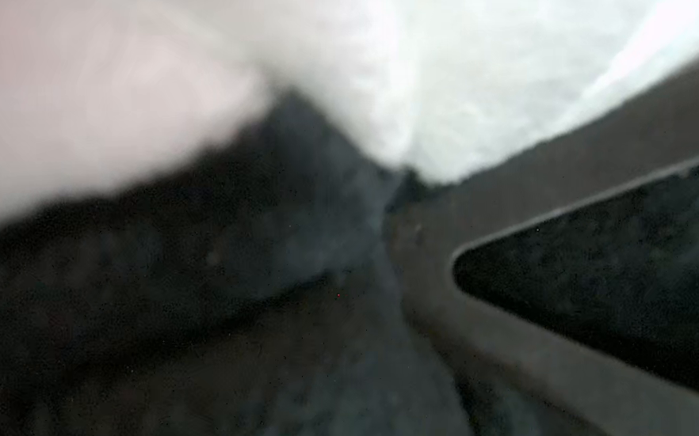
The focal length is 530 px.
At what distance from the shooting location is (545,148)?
0.079 meters

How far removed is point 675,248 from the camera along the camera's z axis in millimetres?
81

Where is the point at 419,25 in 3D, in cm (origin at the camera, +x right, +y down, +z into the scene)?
(0.8, -2.1, 6.8)

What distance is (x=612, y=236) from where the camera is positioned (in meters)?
0.082

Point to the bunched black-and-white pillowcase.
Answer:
(213, 383)

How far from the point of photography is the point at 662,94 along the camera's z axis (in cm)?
7.5

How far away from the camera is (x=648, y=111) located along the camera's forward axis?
0.245 feet

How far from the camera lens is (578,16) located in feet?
0.233

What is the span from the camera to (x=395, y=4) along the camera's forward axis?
6.4cm

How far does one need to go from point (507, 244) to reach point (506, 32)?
0.030m

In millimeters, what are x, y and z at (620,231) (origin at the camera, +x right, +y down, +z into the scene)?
(40, 2, 82)

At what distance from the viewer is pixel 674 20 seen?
0.248ft
